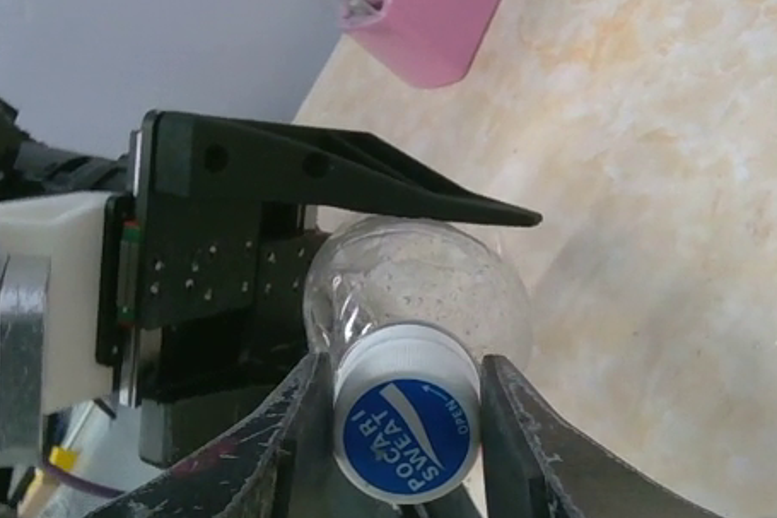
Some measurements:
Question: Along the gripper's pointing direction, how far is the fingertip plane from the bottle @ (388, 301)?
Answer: 3.3 cm

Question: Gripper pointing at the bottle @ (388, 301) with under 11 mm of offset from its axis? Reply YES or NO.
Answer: NO

